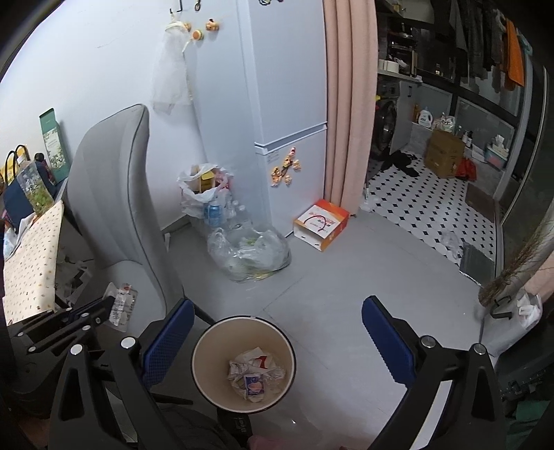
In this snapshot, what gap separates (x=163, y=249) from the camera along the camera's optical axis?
0.430 metres

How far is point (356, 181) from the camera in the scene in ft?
3.521

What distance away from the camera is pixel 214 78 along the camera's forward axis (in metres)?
0.676

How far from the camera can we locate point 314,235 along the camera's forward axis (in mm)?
1116

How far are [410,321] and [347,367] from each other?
0.379 metres

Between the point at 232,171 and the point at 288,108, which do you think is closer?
the point at 288,108

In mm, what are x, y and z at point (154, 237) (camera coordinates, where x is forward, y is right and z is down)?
(389, -251, 0)

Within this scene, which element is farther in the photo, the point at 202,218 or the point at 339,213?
the point at 339,213

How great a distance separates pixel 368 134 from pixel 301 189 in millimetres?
455

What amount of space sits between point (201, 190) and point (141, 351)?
3.686 ft

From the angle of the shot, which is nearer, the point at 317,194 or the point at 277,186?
the point at 277,186

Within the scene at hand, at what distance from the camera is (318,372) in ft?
2.342

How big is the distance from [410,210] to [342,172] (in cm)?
68.0

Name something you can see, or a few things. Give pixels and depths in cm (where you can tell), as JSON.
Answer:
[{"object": "fridge", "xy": [287, 114], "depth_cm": 75.7}, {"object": "broom", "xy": [509, 270]}, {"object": "clear plastic bag", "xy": [248, 254]}, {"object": "orange-and-white box", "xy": [320, 223], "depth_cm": 113.5}, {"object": "grey chair", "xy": [114, 207], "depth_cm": 47.9}, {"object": "round cream bin", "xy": [204, 350], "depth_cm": 46.1}]

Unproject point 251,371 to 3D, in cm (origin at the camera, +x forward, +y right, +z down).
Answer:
(57.3, -7.8, 42.1)

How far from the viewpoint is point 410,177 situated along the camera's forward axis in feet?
5.444

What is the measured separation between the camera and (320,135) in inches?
38.66

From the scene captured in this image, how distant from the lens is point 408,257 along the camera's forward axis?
1.054m
